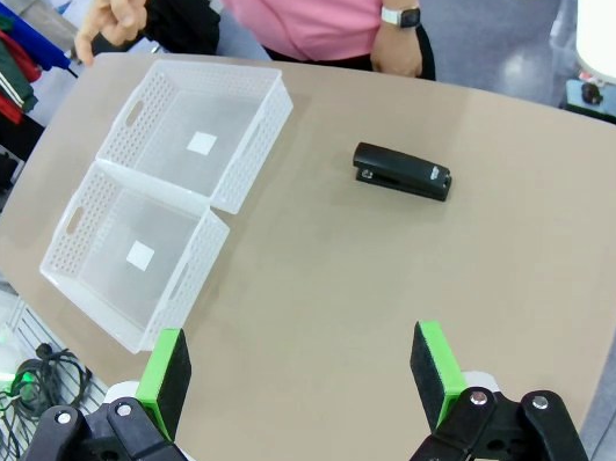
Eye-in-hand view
Prompt: Can you estimate how long the stapler at <400, 170> is in cm? Answer in JSON.
Response: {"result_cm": 11.6}

Prompt: Need the closer of the stapler at <400, 170> and the smaller at <269, 103> to the camera. Answer in JSON.
Response: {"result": "stapler"}

